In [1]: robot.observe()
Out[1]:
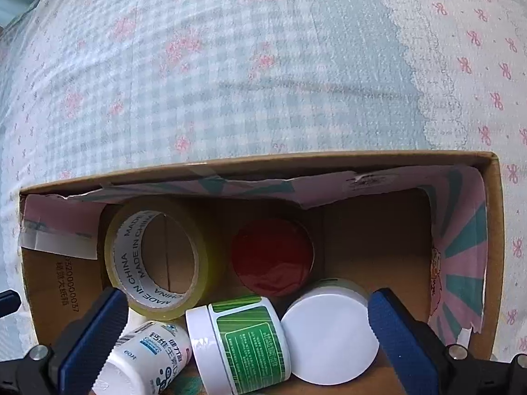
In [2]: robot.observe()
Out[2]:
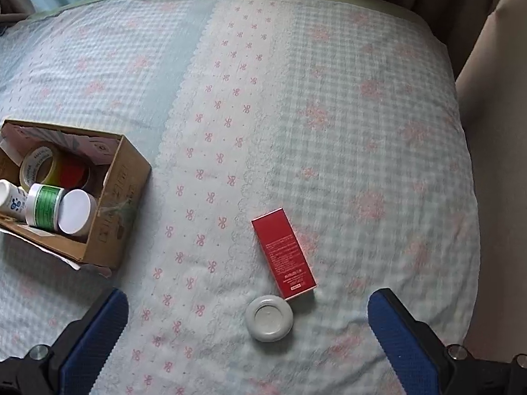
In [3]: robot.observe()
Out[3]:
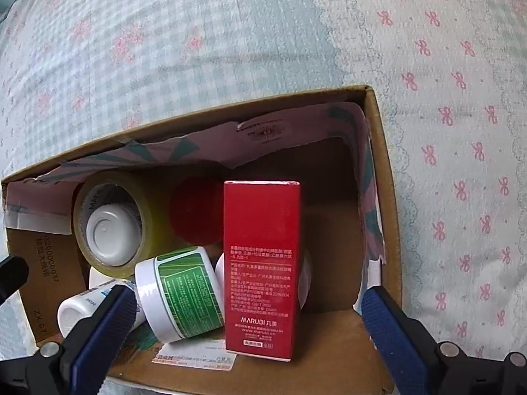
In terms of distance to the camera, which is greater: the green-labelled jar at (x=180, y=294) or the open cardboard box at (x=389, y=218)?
the green-labelled jar
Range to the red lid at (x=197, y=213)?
20.6 centimeters
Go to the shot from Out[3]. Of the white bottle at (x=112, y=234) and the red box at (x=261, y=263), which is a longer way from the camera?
the white bottle
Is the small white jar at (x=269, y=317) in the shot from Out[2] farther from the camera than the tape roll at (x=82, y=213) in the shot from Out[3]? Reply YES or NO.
YES
